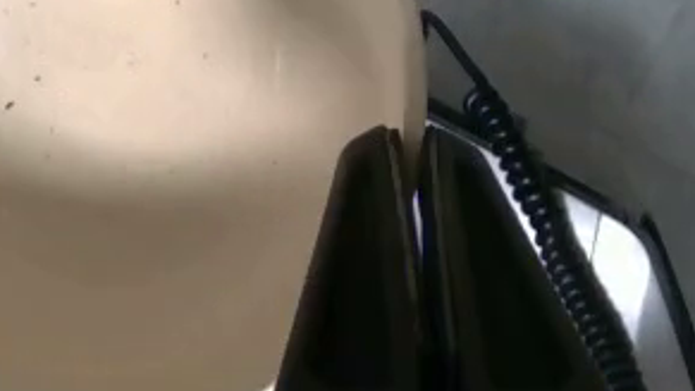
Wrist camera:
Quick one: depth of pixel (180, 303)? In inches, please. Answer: 6.9
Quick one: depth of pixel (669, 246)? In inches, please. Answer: 25.5
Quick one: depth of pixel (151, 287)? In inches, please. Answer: 7.1
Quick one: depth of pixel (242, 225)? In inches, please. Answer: 6.9
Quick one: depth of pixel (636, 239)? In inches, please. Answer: 17.6
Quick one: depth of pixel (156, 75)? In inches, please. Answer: 7.2
